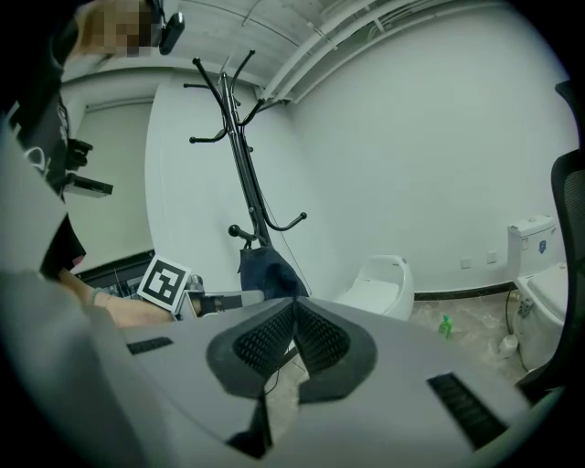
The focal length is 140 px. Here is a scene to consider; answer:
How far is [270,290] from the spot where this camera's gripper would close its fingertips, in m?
0.151

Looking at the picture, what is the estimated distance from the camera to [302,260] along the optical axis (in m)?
1.215

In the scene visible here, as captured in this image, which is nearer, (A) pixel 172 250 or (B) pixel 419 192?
(A) pixel 172 250

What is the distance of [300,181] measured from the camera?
140.8 cm

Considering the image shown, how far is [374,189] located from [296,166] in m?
0.825

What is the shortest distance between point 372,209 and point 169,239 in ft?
5.135

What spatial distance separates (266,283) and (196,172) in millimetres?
949

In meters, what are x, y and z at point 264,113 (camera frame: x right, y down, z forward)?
(-0.339, -1.339, 1.275)

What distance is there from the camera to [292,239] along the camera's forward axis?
119.2 cm

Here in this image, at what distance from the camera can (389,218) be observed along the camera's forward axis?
1096mm

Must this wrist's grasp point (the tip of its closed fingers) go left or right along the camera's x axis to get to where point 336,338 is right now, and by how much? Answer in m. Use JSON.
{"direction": "right", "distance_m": 0.030}

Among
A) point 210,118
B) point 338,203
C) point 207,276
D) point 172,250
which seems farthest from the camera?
point 338,203

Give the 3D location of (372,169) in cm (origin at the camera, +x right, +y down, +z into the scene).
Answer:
(70.9, -56.3, 109.9)

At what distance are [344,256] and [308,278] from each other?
0.544m

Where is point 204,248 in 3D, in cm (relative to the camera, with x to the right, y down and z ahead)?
(-54.7, 10.2, 75.0)

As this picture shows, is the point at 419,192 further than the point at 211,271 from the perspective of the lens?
Yes

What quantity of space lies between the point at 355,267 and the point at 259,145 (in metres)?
1.590

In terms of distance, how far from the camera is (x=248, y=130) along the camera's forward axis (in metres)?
1.095

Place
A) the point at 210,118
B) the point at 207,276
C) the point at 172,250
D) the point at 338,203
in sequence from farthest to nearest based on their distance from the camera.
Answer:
the point at 338,203 > the point at 210,118 > the point at 207,276 > the point at 172,250

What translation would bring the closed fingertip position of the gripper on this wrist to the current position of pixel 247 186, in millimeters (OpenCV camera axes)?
(-121, -177, 248)

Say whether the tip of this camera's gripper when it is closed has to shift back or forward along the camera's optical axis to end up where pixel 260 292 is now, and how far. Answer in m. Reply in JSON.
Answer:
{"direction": "forward", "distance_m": 0.120}

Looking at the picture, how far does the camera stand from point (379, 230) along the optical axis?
118.5 centimetres

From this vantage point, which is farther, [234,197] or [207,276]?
[234,197]

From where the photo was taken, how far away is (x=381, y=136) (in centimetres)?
95.0

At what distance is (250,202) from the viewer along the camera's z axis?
35.0 centimetres

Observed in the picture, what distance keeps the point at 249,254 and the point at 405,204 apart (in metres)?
1.278

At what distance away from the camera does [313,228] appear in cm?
139.6
